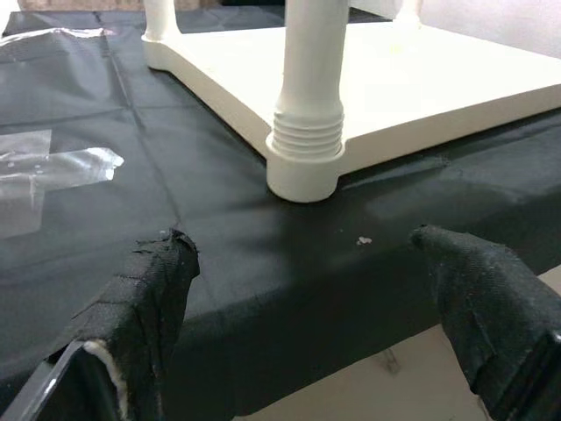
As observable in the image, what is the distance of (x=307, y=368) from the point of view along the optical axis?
23.9 centimetres

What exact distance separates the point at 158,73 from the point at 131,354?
466 millimetres

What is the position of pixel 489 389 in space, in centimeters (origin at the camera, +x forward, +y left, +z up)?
(7.2, -4.1, -3.6)

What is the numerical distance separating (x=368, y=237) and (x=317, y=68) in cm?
11.2

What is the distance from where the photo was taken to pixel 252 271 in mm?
212

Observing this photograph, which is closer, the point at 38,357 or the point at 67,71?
the point at 38,357

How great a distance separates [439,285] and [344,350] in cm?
17.5

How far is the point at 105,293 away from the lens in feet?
0.228

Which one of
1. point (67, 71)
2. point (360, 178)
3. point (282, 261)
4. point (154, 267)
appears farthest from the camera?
point (67, 71)

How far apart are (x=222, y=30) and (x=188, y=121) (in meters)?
0.408

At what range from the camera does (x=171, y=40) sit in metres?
0.472

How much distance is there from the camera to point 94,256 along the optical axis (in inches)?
8.26

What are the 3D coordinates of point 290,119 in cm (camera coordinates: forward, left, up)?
(23.4, -0.5, 6.0)

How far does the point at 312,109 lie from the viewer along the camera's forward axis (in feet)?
0.751

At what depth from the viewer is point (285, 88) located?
0.229 metres

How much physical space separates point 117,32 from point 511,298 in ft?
2.325

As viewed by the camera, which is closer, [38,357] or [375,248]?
[38,357]

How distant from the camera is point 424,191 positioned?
11.22 inches

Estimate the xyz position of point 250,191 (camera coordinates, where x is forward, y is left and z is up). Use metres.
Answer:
(0.272, 0.025, 0.015)

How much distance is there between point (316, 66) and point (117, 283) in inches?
7.10

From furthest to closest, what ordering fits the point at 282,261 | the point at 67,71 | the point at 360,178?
the point at 67,71
the point at 360,178
the point at 282,261

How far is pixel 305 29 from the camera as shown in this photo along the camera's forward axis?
20.1 centimetres

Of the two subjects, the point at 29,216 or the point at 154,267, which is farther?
the point at 29,216
